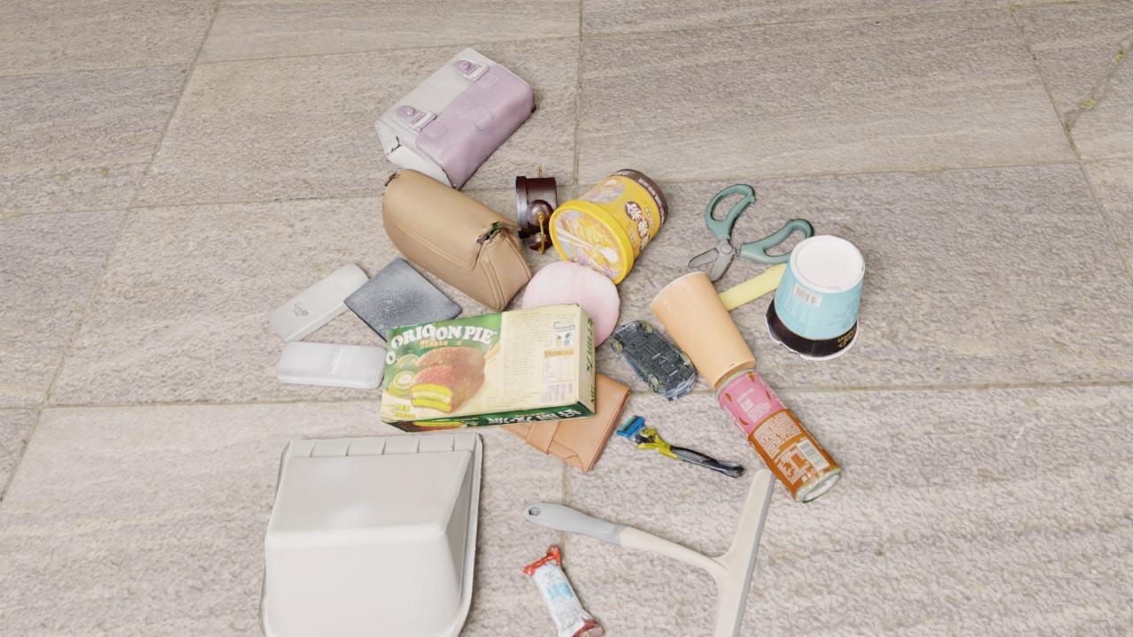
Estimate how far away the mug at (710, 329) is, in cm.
93.7
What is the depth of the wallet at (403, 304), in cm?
103.2
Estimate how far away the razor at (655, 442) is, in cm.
88.3
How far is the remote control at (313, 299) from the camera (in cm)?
105.6
